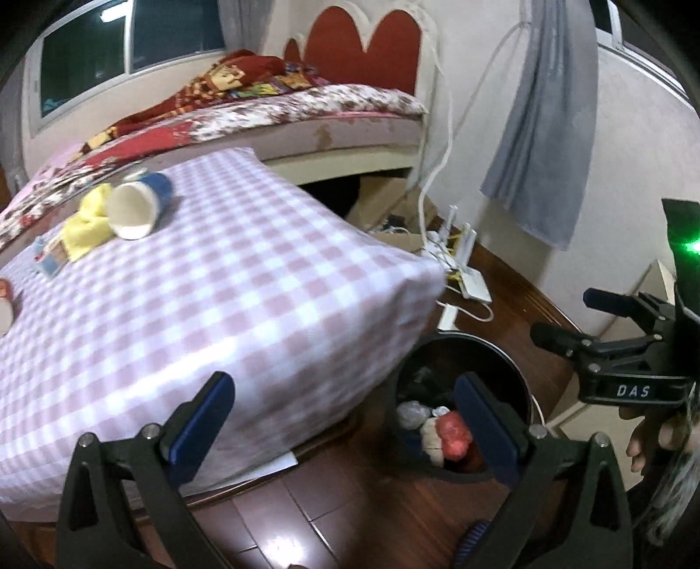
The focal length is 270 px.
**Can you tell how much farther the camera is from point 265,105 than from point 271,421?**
~35.4 cm

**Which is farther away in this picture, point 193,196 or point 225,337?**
Point 193,196

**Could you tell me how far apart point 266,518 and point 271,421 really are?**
~37.0 cm

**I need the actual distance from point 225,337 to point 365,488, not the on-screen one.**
~46.7 cm

